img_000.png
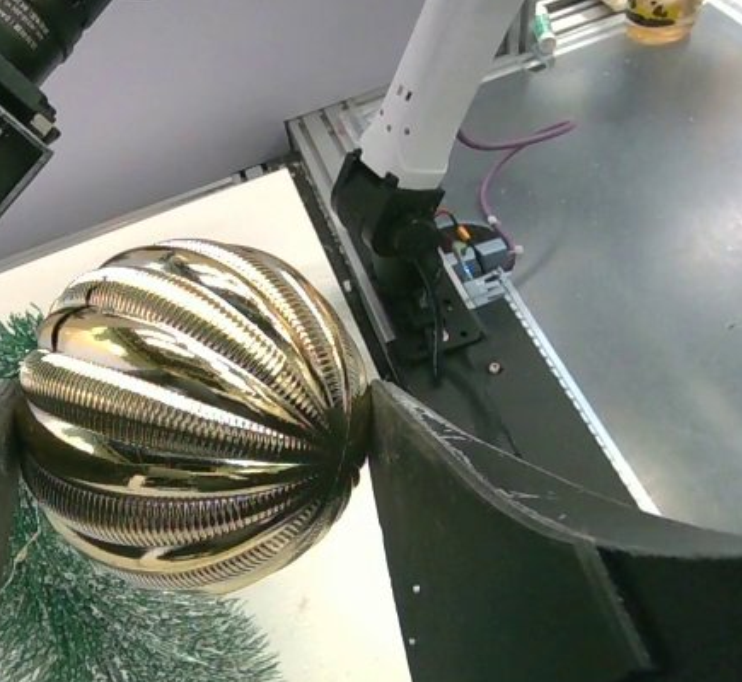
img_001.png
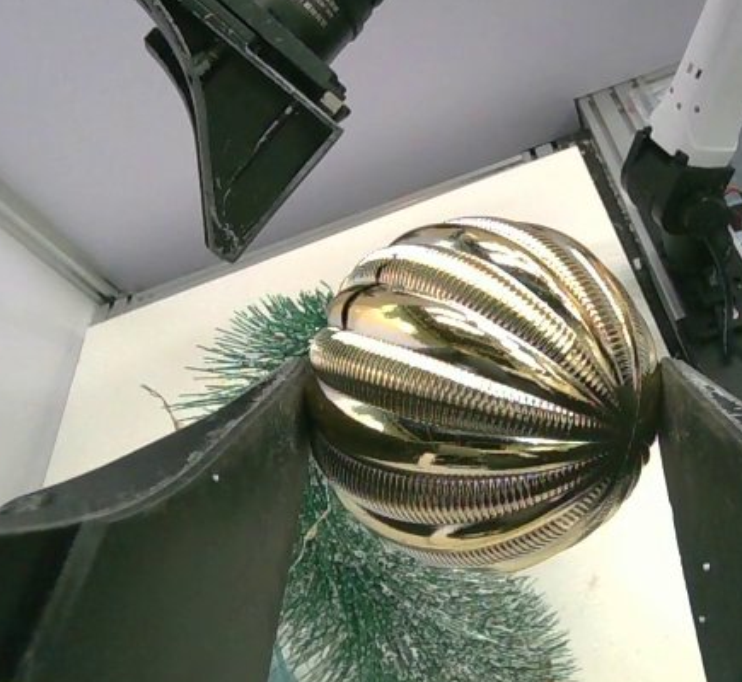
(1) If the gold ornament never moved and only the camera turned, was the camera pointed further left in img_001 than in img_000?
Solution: Yes.
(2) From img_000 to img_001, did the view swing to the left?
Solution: Yes.
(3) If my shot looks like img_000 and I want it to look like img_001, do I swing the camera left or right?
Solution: Left.
